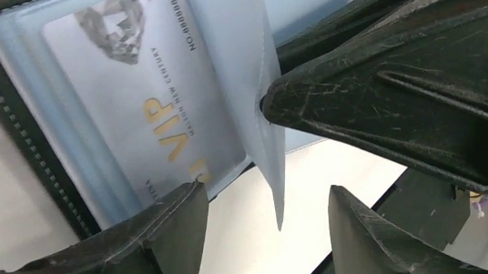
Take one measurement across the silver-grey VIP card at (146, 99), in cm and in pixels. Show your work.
Physical span ≈ 5.5 cm
Endpoints: (93, 120), (214, 73)
Apparent span = √((214 - 93)² + (120 - 73)²) = 130 px
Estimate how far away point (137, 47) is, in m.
0.150
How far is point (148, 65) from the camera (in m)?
0.154
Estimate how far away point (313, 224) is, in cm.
25.0
